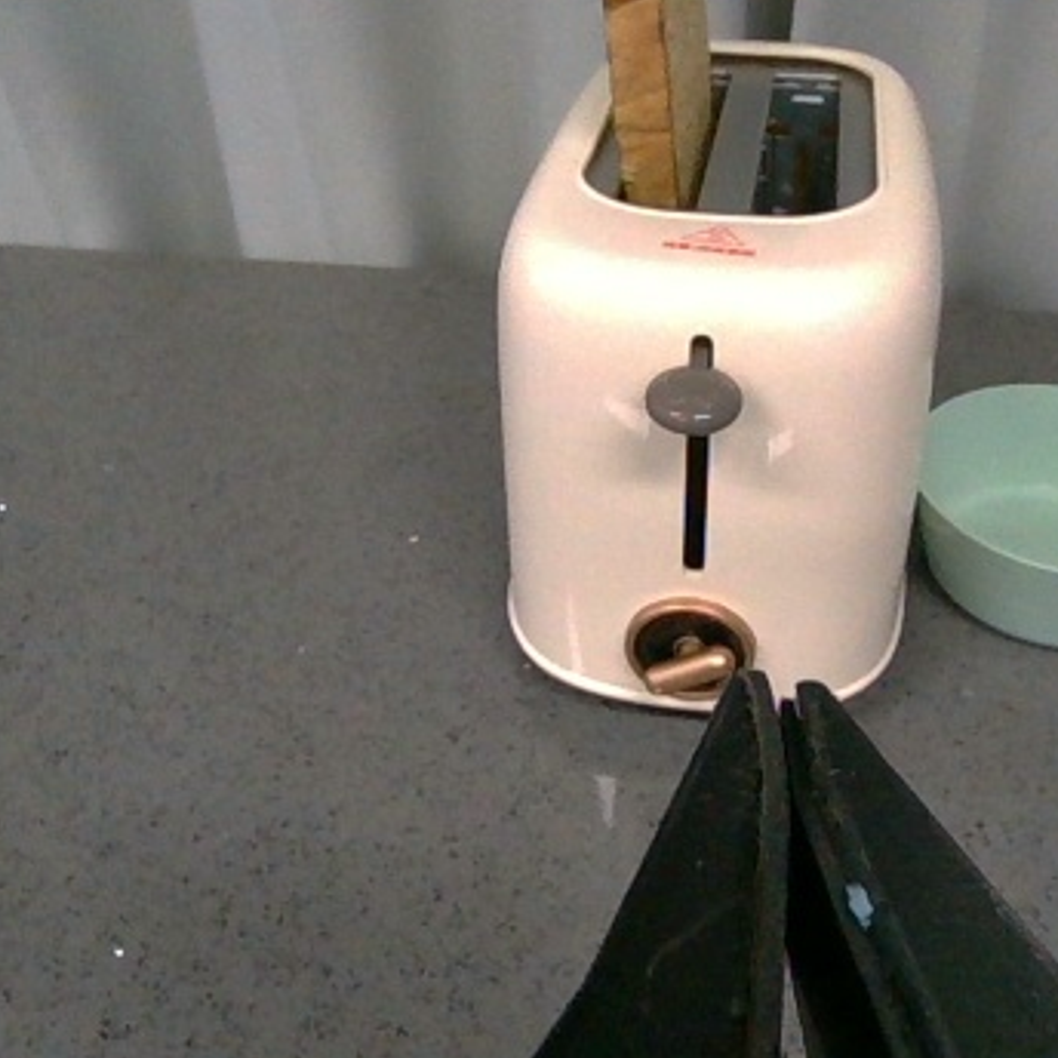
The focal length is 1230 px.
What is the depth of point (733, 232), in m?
0.328
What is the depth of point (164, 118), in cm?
66.6
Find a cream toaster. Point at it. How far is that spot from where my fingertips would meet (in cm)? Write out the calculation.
Where the fingertips would meet: at (763, 722), depth ≈ 10.2 cm
Cream toaster: at (715, 367), depth ≈ 30.1 cm
Ahead = object depth - fingertip depth = 30.1 - 10.2 = 19.9 cm
Right of the fingertips ≈ 0.6 cm
Down from the fingertips ≈ -4.5 cm
Straight-line distance = sqrt(ahead^2 + right^2 + down^2) = sqrt(19.9^2 + 0.6^2 + (-4.5)^2) = 20.4 cm
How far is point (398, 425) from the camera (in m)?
0.556
